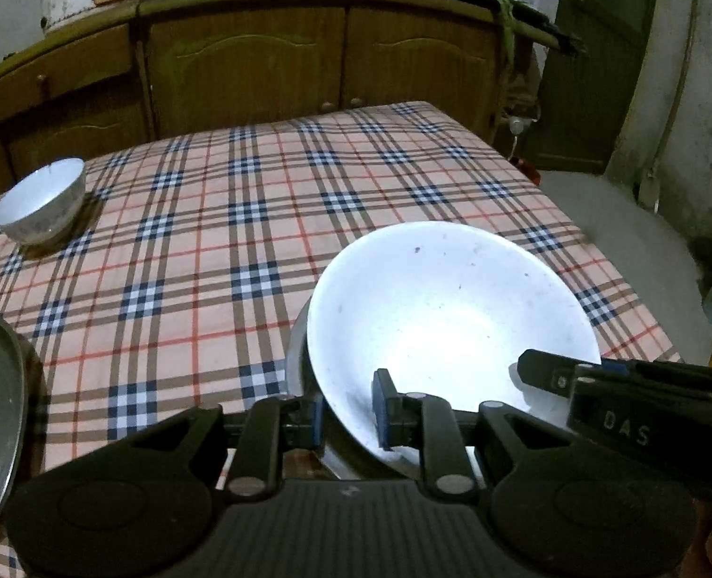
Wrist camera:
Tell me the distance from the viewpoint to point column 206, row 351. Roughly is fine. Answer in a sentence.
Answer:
Seen from the camera, point column 206, row 351 lies at a depth of 0.22m.
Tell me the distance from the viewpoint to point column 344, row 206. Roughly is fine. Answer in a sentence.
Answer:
Seen from the camera, point column 344, row 206 lies at a depth of 0.36m.
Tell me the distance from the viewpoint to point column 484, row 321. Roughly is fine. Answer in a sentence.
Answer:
Seen from the camera, point column 484, row 321 lies at a depth of 0.20m.
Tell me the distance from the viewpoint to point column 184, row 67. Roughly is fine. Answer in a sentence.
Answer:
Seen from the camera, point column 184, row 67 lies at a depth of 0.49m.
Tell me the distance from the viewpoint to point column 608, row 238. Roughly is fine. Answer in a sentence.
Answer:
Seen from the camera, point column 608, row 238 lies at a depth of 1.24m.
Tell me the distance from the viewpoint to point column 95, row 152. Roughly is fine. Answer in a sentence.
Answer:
Seen from the camera, point column 95, row 152 lies at a depth of 0.54m.
